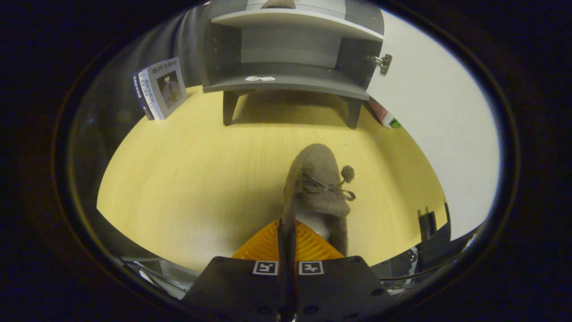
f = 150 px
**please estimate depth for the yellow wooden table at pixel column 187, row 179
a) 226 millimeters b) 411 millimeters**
a) 226 millimeters

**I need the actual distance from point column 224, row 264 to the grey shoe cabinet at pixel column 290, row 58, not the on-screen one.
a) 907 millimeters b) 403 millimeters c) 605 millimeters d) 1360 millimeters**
c) 605 millimeters

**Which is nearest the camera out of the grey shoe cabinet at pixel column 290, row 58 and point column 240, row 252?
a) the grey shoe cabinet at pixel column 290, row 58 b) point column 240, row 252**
b) point column 240, row 252

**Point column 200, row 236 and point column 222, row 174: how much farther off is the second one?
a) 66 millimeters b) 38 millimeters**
a) 66 millimeters

